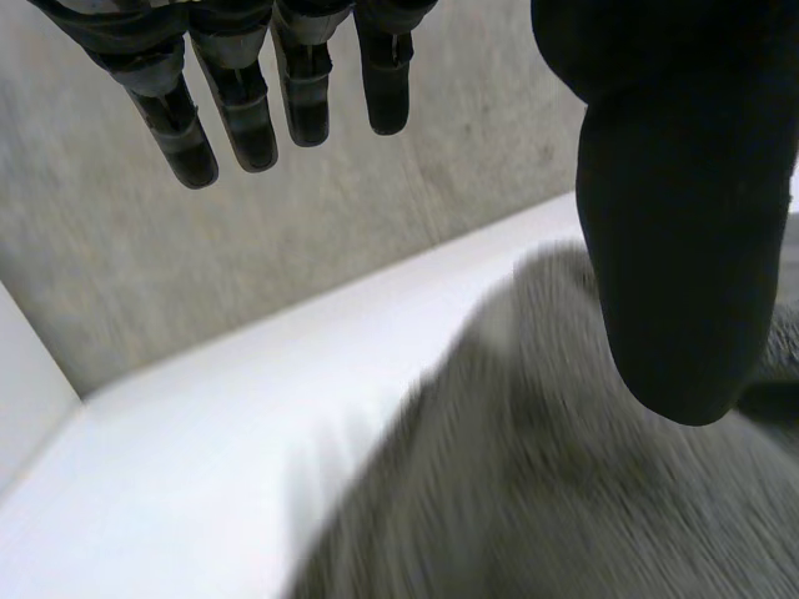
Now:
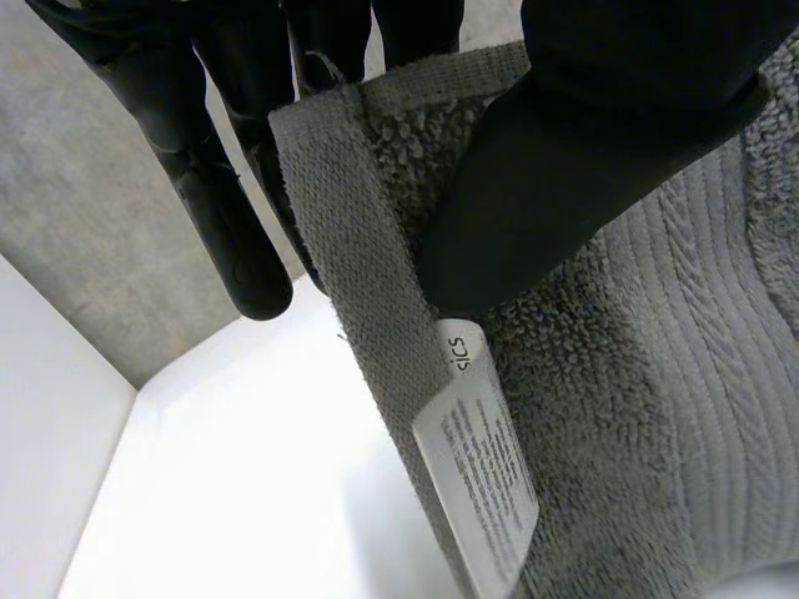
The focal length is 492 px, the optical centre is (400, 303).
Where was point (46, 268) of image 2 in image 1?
[17, 261]
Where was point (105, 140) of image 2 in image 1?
[104, 146]
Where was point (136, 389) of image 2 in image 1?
[79, 398]
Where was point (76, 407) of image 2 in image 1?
[3, 410]
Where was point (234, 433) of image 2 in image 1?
[152, 470]
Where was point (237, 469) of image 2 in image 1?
[139, 513]
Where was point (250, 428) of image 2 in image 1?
[169, 468]
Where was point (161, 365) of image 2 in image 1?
[114, 379]
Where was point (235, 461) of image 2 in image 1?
[141, 503]
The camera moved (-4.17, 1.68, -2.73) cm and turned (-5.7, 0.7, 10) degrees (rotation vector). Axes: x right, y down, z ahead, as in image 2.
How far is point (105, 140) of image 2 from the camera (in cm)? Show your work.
Same point in image 1: (104, 146)
Lens distortion: small
Without the rotation = (104, 146) rotated by (5.7, -0.7, -10) degrees = (58, 146)
Shift in x = 58 - 105 = -47 px
Pixels from centre = 58 - 400 = -342 px
Depth = (focal length × move right - pixels from centre × move ahead) / shift = (492 × (-4.17) - (-342) × (-2.73)) / (-47) = (-2051.64 - 933.66) / (-47) = -2985.3 / (-47) = 63.5 cm
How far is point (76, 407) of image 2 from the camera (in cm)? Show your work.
Same point in image 1: (3, 410)
Lens distortion: small
Without the rotation = (3, 410) rotated by (5.7, -0.7, -10) degrees = (23, 427)
Shift in x = 23 - 76 = -53 px
Pixels from centre = 23 - 400 = -377 px
Depth = (focal length × move right - pixels from centre × move ahead) / shift = (492 × (-4.17) - (-377) × (-2.73)) / (-53) = (-2051.64 - 1029.21) / (-53) = -3080.85 / (-53) = 58.1 cm
